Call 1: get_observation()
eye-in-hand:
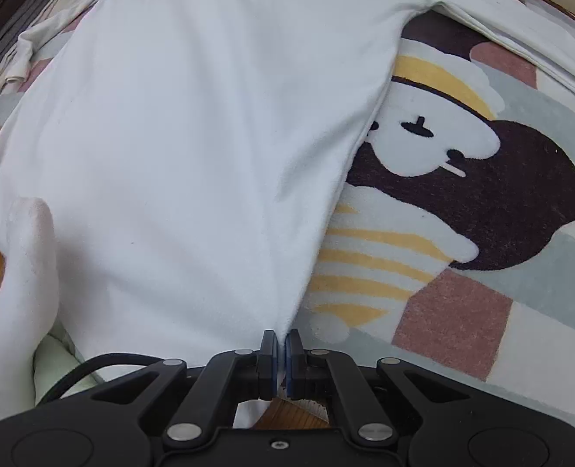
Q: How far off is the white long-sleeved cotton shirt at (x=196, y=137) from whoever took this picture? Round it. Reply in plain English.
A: Measured from the camera, the white long-sleeved cotton shirt at (x=196, y=137) is 20 cm away.
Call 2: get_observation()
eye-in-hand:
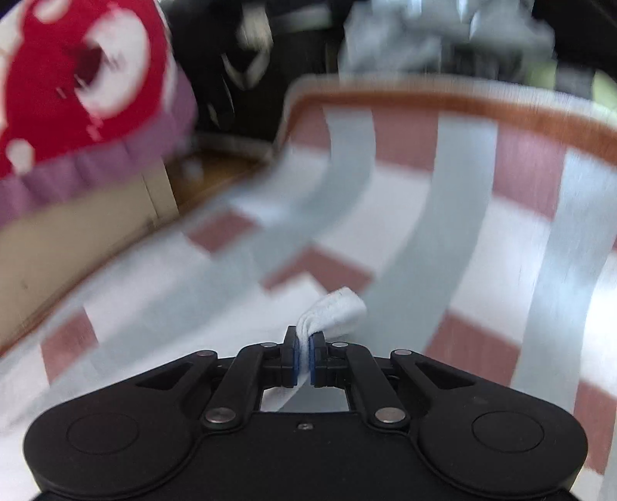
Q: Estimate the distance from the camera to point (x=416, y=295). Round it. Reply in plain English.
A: The z-distance from the camera to point (x=416, y=295) is 22 cm.
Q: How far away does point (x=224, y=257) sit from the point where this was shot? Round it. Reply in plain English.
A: The camera depth at point (x=224, y=257) is 28 cm.
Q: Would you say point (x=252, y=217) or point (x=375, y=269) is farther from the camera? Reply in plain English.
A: Between point (x=252, y=217) and point (x=375, y=269), the object deeper in the scene is point (x=252, y=217).
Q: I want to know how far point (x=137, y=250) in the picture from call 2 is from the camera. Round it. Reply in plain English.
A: The camera is separated from point (x=137, y=250) in the picture from call 2 by 31 cm.
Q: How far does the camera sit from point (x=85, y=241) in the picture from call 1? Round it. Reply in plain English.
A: The camera is separated from point (x=85, y=241) in the picture from call 1 by 19 cm.
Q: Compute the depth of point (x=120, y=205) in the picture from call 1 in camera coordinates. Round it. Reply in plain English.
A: Point (x=120, y=205) in the picture from call 1 has a depth from the camera of 20 cm.
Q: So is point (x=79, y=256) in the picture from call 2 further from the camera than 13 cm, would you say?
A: yep
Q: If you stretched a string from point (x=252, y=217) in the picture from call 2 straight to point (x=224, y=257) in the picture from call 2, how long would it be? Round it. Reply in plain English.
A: Point (x=252, y=217) in the picture from call 2 and point (x=224, y=257) in the picture from call 2 sit about 7 cm from each other.
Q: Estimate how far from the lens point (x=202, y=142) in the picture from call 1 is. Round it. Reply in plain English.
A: The camera sees point (x=202, y=142) in the picture from call 1 at a depth of 20 cm.
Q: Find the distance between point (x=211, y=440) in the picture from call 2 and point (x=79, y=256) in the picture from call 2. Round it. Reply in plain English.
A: The actual distance between point (x=211, y=440) in the picture from call 2 and point (x=79, y=256) in the picture from call 2 is close to 32 cm.
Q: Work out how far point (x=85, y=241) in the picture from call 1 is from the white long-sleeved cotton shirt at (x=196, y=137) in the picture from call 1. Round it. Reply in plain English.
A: The direct distance between point (x=85, y=241) in the picture from call 1 and the white long-sleeved cotton shirt at (x=196, y=137) in the picture from call 1 works out to 11 cm.
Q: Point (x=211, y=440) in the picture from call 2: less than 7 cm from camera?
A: yep
